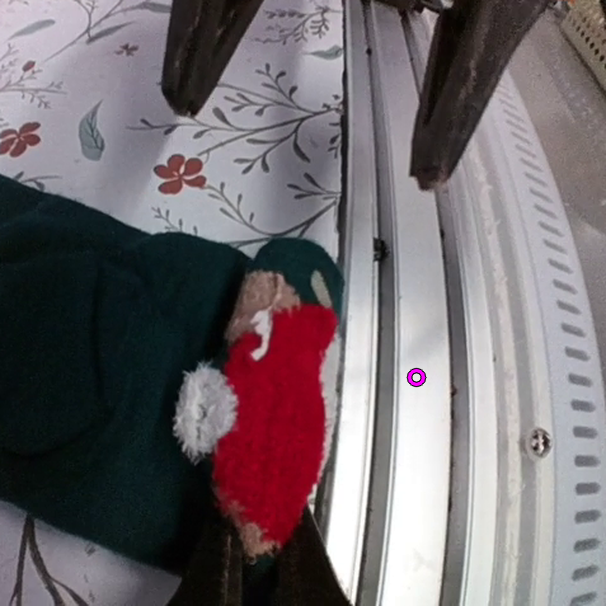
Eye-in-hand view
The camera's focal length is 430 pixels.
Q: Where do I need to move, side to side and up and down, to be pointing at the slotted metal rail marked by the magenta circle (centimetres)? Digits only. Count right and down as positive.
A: [5, -1]
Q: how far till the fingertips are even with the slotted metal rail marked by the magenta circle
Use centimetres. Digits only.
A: 4
